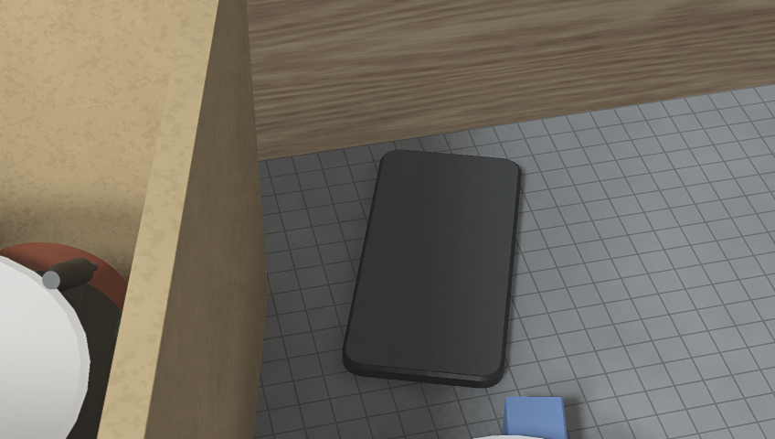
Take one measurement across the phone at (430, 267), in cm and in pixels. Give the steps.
Real span ≈ 7.4 cm
Endpoints: (360, 261), (512, 275)
Span in pixels = sqrt((512 - 360)^2 + (275 - 261)^2) = 153 px
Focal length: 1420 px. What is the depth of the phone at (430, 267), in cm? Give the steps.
Distance from the camera = focal length * real span / span in pixels = 1420 * 7.4 / 153 = 68.7 cm
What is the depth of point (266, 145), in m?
1.787
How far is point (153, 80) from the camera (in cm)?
58.7
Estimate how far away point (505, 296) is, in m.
0.676
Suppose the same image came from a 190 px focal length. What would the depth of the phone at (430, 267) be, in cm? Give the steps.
Distance from the camera = focal length * real span / span in pixels = 190 * 7.4 / 153 = 9.2 cm
